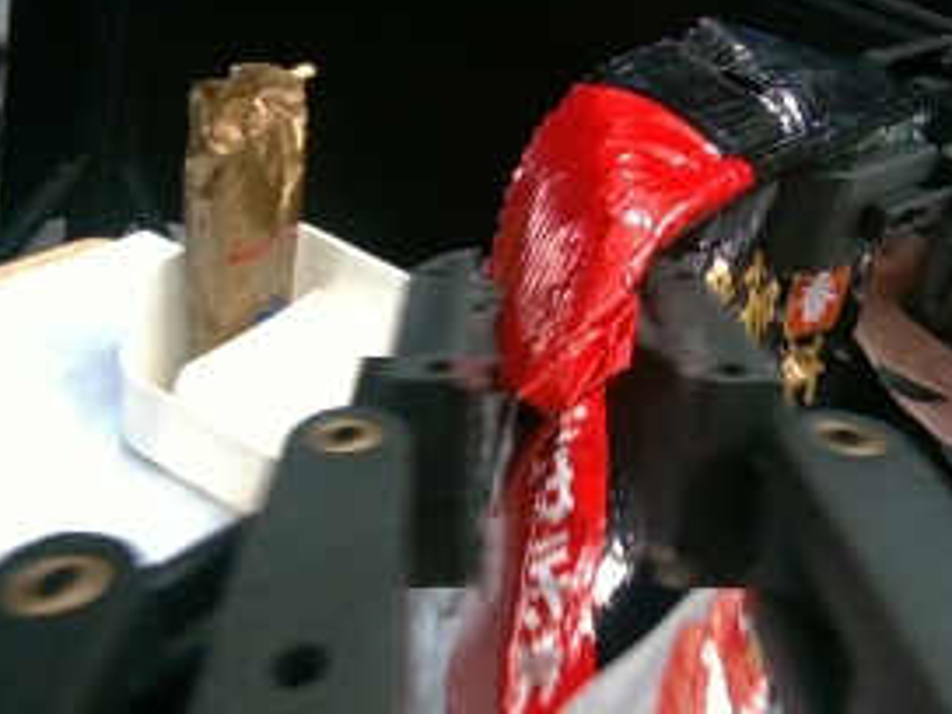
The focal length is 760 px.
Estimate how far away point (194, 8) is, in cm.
115.2
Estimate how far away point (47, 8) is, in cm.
119.7
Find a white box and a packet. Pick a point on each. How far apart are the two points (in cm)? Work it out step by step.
White box: at (215, 407), depth ≈ 35.5 cm
Packet: at (250, 113), depth ≈ 35.6 cm
Gap in the image plane ≈ 13.9 cm
Depth gap = 35.6 − 35.5 = 0.1 cm
Distance = √(gap in the image plane² + depth gap²) = √(13.9² + 0.1²) = 13.9 cm
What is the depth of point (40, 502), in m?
0.332
